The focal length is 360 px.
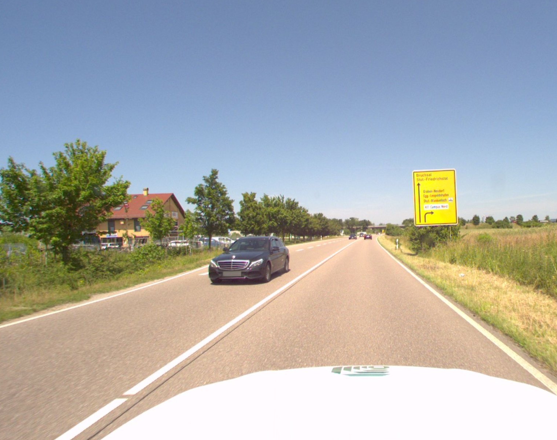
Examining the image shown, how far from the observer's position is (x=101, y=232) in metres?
19.0

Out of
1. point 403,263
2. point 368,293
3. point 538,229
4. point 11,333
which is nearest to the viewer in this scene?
point 11,333

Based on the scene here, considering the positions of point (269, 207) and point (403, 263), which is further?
point (269, 207)

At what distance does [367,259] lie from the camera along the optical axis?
19.9m

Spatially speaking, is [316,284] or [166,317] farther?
[316,284]

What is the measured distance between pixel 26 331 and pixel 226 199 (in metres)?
31.3

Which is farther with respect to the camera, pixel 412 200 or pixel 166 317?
pixel 412 200

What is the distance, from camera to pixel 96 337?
602 centimetres

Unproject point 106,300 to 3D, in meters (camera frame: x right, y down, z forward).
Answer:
(-3.87, 1.89, 9.39)

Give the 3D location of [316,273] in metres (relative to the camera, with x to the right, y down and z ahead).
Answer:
(1.54, 2.00, 13.45)

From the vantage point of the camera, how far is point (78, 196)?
1710cm

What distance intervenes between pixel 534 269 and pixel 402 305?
4012mm

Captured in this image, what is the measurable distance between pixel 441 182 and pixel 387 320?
58.7ft

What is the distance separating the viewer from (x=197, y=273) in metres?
14.8

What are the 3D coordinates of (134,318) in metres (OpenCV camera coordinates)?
(-2.50, 1.78, 7.14)

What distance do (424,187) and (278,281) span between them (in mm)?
14204

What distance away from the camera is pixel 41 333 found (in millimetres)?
6542

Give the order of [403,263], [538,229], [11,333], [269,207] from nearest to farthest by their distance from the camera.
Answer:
[11,333] < [403,263] < [538,229] < [269,207]

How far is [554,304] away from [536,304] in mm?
386

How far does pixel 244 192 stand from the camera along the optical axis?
48.4 meters

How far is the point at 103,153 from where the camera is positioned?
18968 millimetres

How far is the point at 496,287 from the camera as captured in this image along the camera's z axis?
319 inches

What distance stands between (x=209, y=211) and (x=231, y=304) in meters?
28.4
